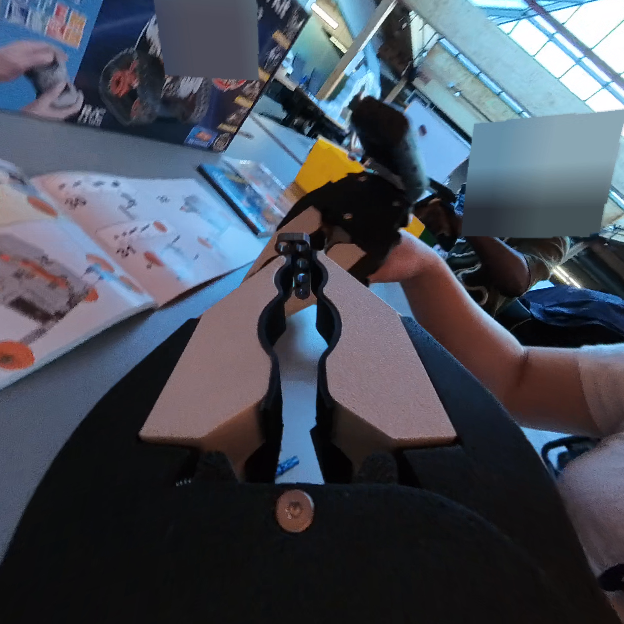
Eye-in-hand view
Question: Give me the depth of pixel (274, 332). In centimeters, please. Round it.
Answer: 10 centimeters

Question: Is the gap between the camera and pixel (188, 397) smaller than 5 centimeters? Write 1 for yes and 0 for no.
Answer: 0

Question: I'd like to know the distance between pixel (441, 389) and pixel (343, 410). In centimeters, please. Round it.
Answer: 2 centimeters

